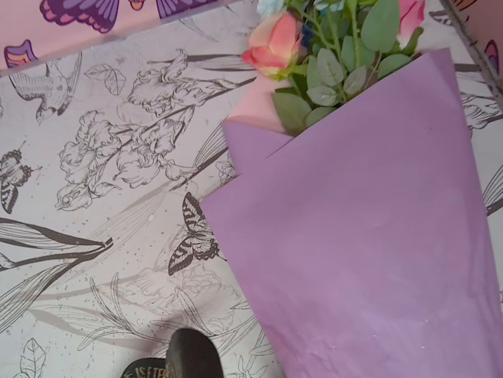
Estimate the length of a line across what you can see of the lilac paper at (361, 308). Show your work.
Actual span ≈ 21.0 cm
Edge pixels: (265, 330), (496, 279)
Apparent span = √((496 - 265)² + (330 - 279)²) = 237 px
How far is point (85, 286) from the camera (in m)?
0.344
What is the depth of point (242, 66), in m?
0.400
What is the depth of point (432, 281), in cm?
27.8
